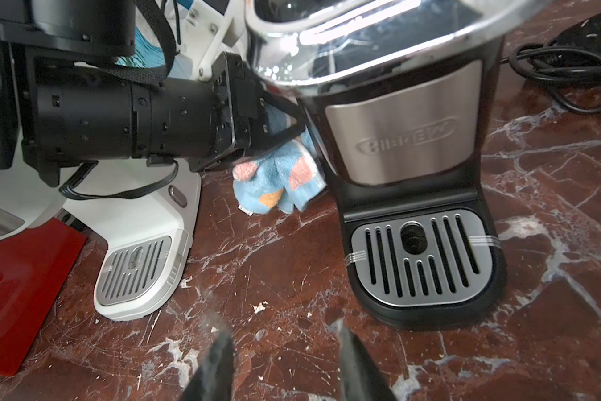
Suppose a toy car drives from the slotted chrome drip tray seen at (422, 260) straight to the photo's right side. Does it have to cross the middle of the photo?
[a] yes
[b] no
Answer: b
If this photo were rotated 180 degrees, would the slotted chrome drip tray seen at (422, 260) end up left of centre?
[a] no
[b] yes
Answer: b
